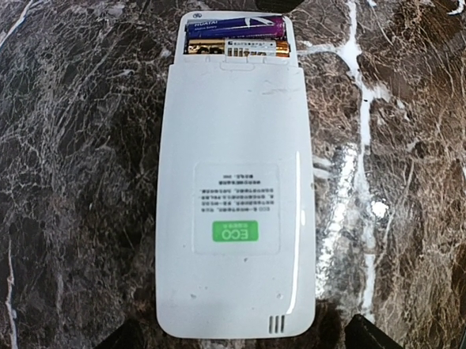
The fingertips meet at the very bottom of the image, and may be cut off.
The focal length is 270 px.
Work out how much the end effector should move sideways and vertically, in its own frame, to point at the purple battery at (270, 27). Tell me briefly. You'd move 10 millimetres to the right and 110 millimetres up.
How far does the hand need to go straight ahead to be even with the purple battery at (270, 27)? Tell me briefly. 58 millimetres more.
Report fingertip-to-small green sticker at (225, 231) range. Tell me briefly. roughly 42 millimetres
